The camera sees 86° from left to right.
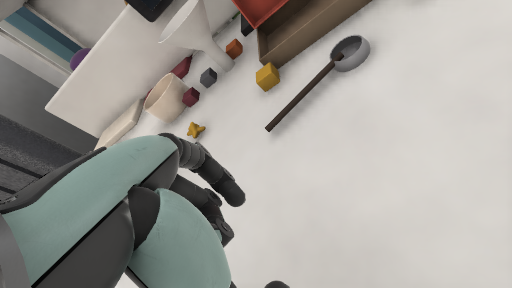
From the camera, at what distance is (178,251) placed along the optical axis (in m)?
0.073

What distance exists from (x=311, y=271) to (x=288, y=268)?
0.86 inches

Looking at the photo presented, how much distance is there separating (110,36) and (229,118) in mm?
467

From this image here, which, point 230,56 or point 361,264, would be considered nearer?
point 361,264

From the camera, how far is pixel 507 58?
19.9cm

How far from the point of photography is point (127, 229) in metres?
0.065

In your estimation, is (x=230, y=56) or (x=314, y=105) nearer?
(x=314, y=105)

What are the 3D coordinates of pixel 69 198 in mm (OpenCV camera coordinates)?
(-41, 12, 60)

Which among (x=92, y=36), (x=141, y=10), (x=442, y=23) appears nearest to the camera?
(x=442, y=23)

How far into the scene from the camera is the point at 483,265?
15.0 centimetres

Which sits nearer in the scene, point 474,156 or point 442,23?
point 474,156

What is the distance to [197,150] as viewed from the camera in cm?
14.2

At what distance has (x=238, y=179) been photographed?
333mm

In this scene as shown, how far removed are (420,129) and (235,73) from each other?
35.6 cm

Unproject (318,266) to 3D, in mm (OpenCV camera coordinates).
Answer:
(48, 94, 211)

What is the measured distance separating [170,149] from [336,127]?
8.03 inches

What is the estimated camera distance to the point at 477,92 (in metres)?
0.200

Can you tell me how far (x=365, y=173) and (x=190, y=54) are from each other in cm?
62.4

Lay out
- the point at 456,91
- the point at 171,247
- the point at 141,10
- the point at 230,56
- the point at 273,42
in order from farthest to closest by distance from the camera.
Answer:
the point at 141,10 > the point at 230,56 > the point at 273,42 > the point at 456,91 > the point at 171,247

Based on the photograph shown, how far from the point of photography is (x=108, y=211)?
0.063 m

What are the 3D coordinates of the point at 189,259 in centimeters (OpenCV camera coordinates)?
(-1.8, 3.1, 7.4)

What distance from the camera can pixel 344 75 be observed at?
0.305 m

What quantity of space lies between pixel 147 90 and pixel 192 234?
0.806 metres
